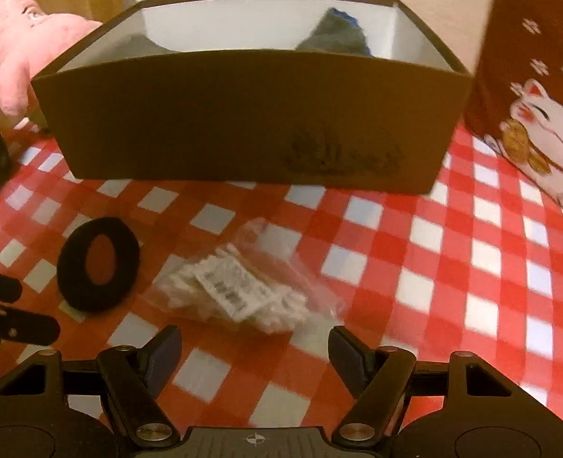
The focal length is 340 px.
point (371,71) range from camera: 20.5 centimeters.
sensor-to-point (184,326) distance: 21.1 centimeters.
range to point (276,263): 24.1 centimeters.
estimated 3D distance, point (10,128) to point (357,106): 49.3 centimeters.
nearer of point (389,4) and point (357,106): Point (357,106).
